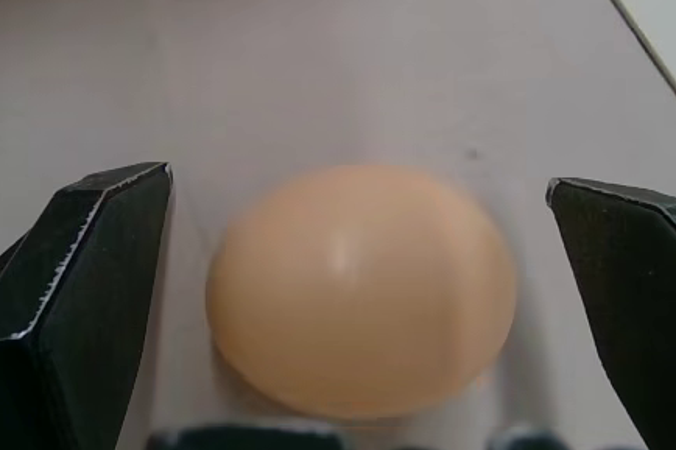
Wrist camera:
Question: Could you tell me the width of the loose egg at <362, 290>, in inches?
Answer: 1.9

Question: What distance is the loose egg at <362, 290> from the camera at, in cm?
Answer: 8.2

